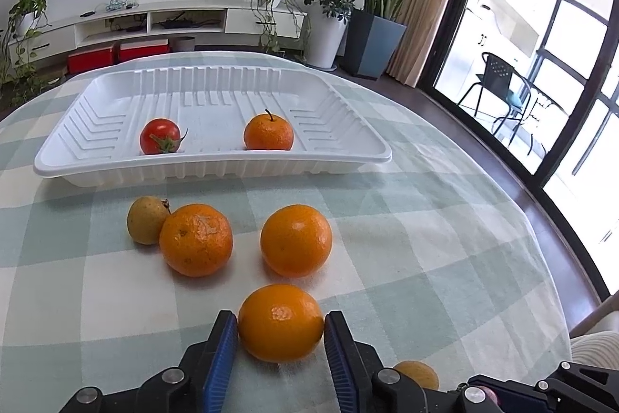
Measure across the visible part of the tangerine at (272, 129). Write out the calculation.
Real size ~ 4.2 cm
Opposite edges: (244, 129), (293, 129)
Size in the image = 293 - 244 = 49 px
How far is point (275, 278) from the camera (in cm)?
17.8
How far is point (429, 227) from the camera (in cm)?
23.4
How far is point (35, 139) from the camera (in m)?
0.229
